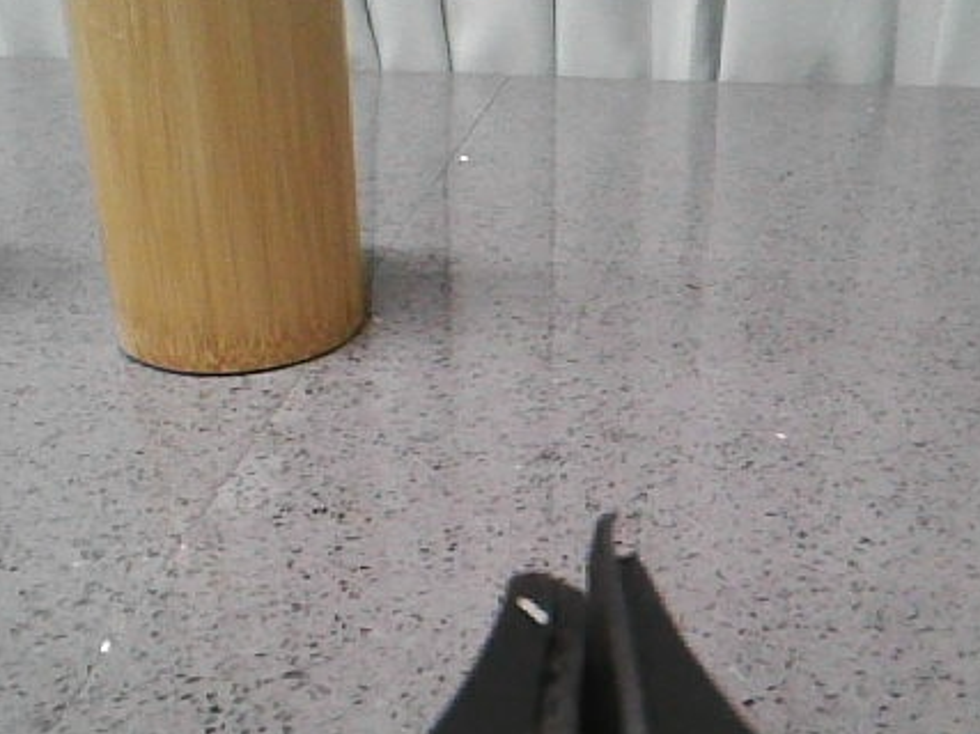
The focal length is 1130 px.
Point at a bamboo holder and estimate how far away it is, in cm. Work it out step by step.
Pixel: (203, 14)
Edge pixels: (90, 149), (348, 129)
Apparent span = sqrt((348 - 90)**2 + (149 - 129)**2) = 259 px
True span ~ 7.5 cm
Distance = focal length * true span / apparent span = 1130 * 7.5 / 259 = 32.7 cm
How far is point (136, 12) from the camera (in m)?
0.308
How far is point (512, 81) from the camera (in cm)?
74.3
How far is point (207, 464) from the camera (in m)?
0.307
